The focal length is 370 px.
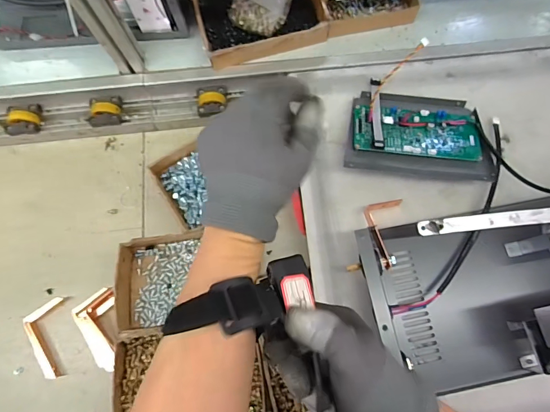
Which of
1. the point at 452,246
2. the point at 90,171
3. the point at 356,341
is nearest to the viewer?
the point at 356,341

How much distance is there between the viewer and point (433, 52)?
66.5 centimetres

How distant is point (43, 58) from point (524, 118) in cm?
86.8

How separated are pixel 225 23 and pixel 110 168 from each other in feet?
1.132

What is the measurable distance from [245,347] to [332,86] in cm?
49.7

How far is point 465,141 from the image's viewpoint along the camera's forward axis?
58.8cm

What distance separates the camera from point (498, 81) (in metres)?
0.645

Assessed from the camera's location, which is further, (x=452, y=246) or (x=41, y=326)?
(x=41, y=326)

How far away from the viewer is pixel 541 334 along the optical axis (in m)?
0.488

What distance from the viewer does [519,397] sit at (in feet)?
1.770

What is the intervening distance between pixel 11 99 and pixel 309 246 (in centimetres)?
61.4

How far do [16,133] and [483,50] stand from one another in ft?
2.903

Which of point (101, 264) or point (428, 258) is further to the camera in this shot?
point (101, 264)

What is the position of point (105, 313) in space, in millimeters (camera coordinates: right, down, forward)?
(-282, 177, 649)

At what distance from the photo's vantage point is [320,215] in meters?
0.596

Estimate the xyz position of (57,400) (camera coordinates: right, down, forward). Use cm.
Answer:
(-34.2, 30.4, 62.5)

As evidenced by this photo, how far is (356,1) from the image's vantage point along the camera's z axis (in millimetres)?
681

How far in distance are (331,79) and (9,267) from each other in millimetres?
657

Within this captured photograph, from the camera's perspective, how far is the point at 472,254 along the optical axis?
604mm

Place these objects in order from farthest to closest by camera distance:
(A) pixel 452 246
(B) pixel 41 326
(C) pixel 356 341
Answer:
(B) pixel 41 326, (A) pixel 452 246, (C) pixel 356 341

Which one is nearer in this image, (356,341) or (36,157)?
(356,341)

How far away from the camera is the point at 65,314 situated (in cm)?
65.4

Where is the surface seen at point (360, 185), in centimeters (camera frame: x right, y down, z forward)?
(13.7, -3.4, 59.6)
